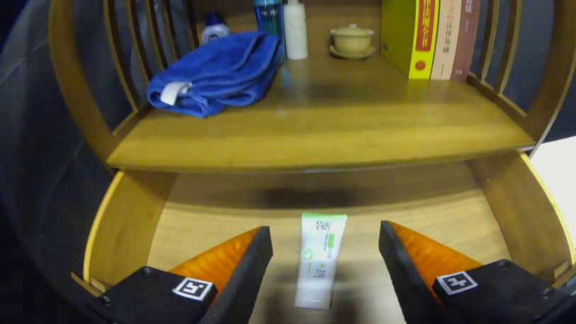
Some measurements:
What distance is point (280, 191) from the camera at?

13.2 in

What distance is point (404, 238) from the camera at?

4.7 in

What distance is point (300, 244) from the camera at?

10.6 in

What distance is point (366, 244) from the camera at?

9.9 in

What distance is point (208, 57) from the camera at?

10.8 in

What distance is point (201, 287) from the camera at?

3.0 in

